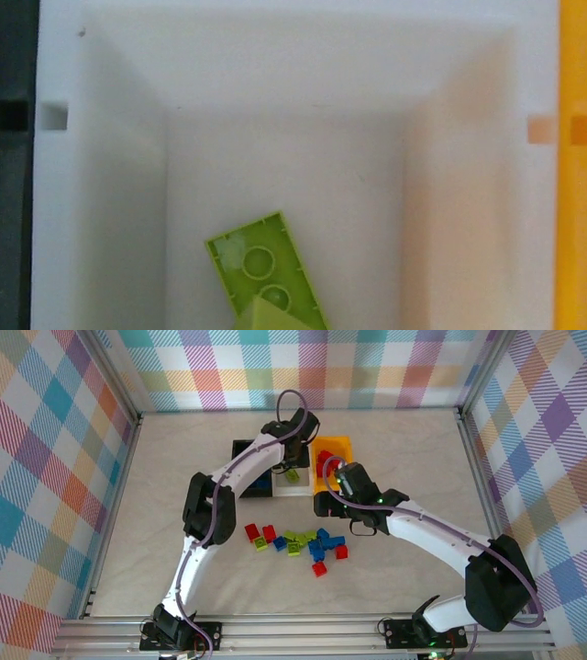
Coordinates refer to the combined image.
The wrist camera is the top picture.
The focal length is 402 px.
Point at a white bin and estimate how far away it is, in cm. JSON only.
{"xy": [111, 75], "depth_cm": 10.7}
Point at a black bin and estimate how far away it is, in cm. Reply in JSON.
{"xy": [2, 207], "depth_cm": 9.0}
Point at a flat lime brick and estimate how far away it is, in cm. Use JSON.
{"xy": [266, 271], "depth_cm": 15.5}
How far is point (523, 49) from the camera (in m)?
0.094
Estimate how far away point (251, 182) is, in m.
0.167
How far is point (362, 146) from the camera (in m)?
0.168
